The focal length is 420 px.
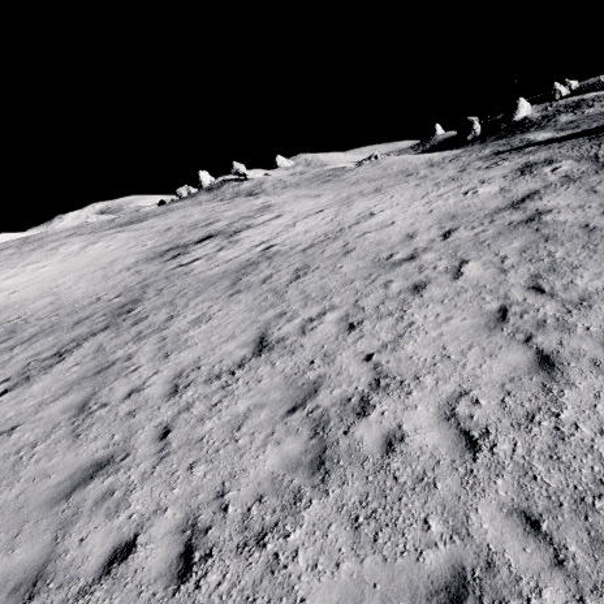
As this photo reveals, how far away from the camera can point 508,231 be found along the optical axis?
12700mm

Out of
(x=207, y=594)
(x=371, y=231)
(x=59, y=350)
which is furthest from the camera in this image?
(x=371, y=231)

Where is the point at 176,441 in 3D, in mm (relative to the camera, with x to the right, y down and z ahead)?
(-2227, 2484, 7192)

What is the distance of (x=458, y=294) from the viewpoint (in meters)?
9.78

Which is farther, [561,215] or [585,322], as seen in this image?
[561,215]

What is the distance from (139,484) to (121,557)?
1.24 metres

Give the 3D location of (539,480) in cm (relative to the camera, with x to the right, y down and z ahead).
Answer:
(291, 220, 506)

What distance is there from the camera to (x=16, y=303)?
1639cm

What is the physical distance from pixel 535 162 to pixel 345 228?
35.5 feet

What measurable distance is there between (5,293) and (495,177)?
22.1 m

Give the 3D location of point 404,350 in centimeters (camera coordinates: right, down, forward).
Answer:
(201, 98, 822)

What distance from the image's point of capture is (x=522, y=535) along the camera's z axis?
177 inches

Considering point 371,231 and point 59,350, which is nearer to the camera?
point 59,350

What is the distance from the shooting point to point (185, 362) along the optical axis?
973 centimetres

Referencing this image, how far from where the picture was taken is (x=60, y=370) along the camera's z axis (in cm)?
1081

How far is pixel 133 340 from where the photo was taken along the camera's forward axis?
37.9 ft

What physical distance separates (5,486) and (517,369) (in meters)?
9.11

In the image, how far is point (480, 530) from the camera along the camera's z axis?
4654 millimetres

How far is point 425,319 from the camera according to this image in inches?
359

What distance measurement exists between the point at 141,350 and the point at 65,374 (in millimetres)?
1968

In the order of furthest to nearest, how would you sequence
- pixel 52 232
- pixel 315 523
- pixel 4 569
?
pixel 52 232
pixel 4 569
pixel 315 523

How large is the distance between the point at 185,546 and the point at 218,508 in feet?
2.06

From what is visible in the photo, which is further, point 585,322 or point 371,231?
point 371,231
